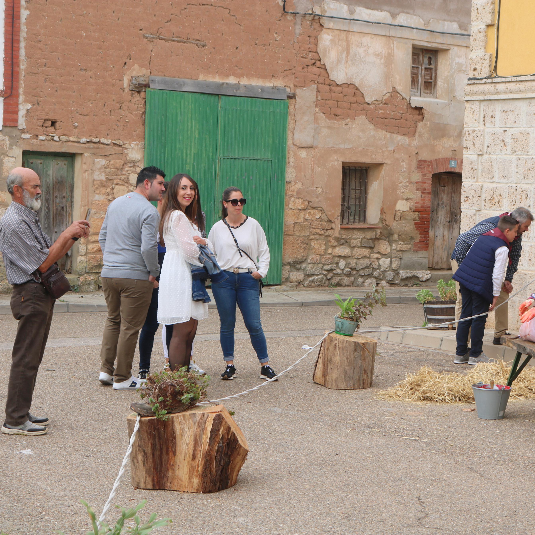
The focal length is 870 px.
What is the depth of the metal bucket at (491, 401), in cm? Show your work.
Endpoints: (471, 387), (511, 387)
True size ≈ 30.9 cm
Size in the image = 511 − 471 = 40 px
Distance from the camera = focal length × true size / size in the image = 870 × 30.9 / 40 = 672.1 cm
